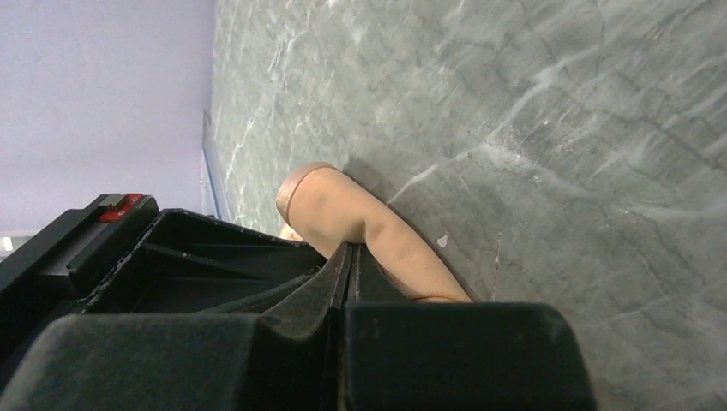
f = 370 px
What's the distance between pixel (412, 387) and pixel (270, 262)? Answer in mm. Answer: 137
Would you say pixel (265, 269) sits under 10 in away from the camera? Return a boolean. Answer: True
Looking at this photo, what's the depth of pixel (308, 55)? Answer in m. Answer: 0.201
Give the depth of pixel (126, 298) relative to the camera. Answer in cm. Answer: 12.9
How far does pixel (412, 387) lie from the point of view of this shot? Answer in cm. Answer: 2.9
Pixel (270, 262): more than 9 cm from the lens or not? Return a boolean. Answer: True
